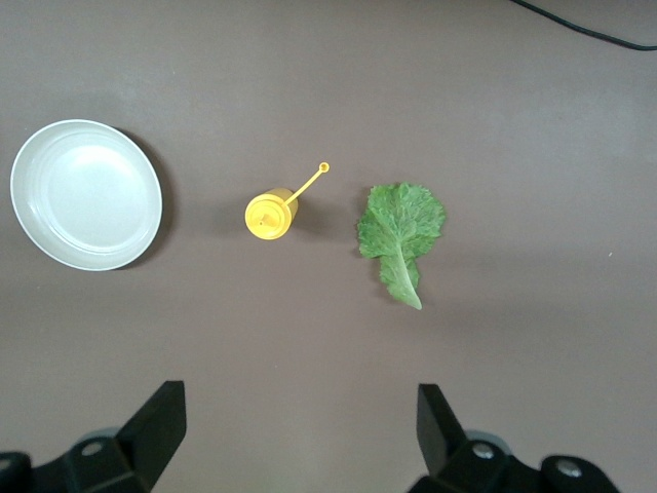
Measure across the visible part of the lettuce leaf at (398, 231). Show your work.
Physical size ≈ 13.8 cm
Edge pixels: (385, 283), (411, 184)
Size in pixels = √((411 - 385)² + (283 - 184)²) = 102 px
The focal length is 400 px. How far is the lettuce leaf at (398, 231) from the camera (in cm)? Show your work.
Distance = focal length × physical size / size in pixels = 400 × 13.8 / 102 = 54.1 cm
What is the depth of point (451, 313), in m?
0.583
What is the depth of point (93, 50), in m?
0.505
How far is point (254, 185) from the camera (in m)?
0.542
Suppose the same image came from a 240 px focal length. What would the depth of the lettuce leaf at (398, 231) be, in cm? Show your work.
Distance = focal length × physical size / size in pixels = 240 × 13.8 / 102 = 32.5 cm
